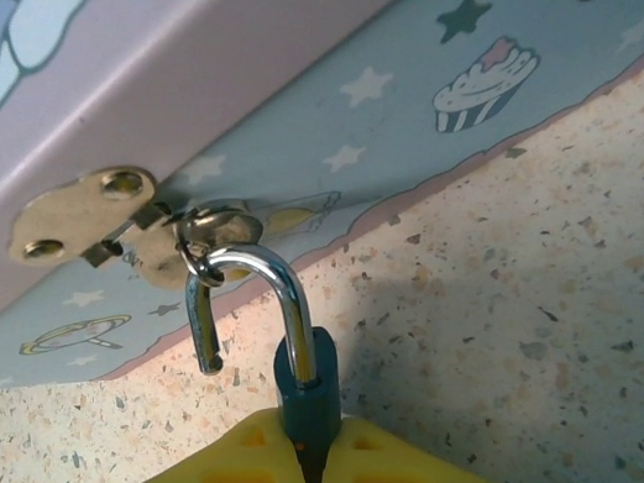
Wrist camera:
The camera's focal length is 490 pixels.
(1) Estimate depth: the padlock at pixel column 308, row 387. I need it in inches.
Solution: 3.0 inches
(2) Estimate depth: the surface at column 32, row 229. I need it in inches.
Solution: 2.3 inches
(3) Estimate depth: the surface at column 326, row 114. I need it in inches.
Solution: 2.6 inches
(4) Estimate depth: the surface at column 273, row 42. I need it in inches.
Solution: 1.9 inches
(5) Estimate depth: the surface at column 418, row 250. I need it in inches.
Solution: 4.1 inches
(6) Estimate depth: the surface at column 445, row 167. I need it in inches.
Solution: 3.7 inches
